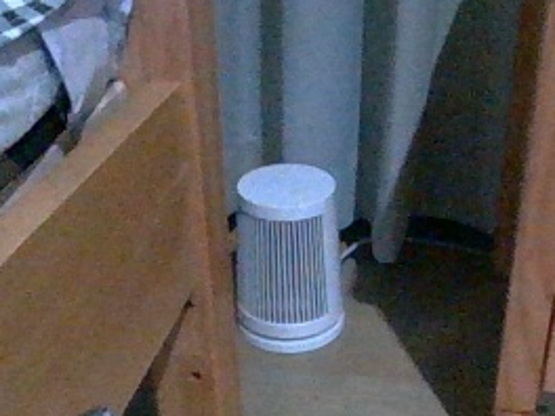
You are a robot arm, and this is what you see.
The spot at pixel 425,53 is at a depth of 90.5 cm.
The image puts the spot at pixel 135,104 at a depth of 54.8 cm.
In this image, the depth of the spot at pixel 55,85 is roughly 47.1 cm.
